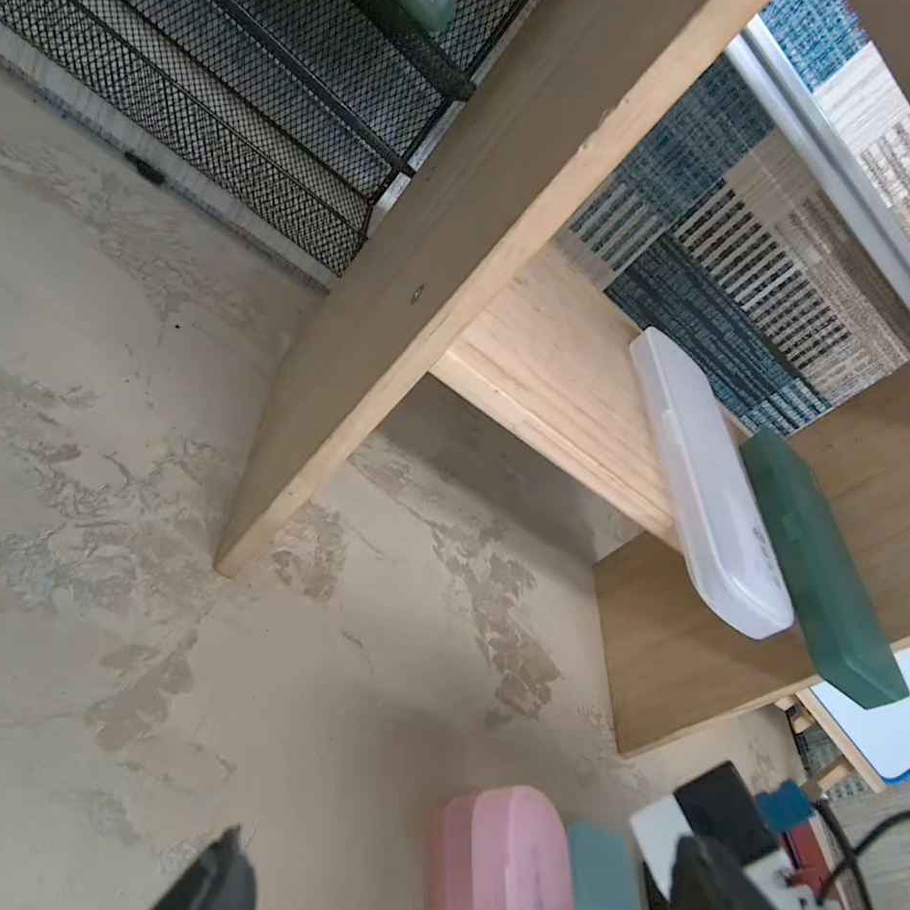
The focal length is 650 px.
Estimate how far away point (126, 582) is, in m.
0.358
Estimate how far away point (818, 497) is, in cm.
50.0
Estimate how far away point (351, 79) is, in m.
0.516
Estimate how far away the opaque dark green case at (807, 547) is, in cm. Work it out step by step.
Real span ≈ 19.8 cm
Endpoints: (759, 432), (874, 707)
Apparent span = √((874 − 759)² + (707 − 432)²) = 298 px
Distance = focal length × real span ÷ apparent span = 650 × 19.8 ÷ 298 = 43.2 cm
